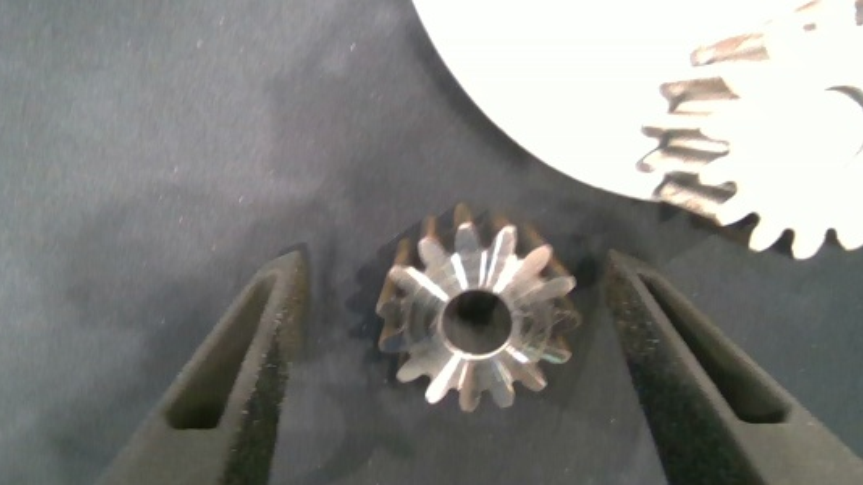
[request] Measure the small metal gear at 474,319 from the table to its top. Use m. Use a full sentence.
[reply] In this pose, the height of the small metal gear at 474,319 is 0.025 m.
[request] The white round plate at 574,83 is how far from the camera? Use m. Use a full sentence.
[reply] As far as I can tell, the white round plate at 574,83 is 0.109 m from the camera.
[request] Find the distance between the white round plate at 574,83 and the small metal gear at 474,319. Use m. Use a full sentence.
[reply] The actual distance between the white round plate at 574,83 and the small metal gear at 474,319 is close to 0.054 m.
